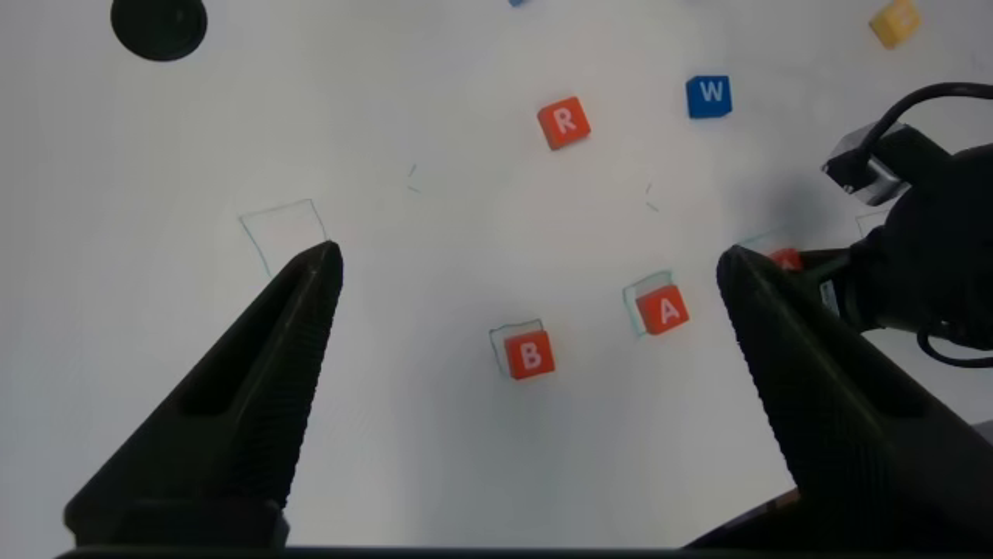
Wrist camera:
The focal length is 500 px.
Does the blue block measure less than 0.74in from side to side? True or false? False.
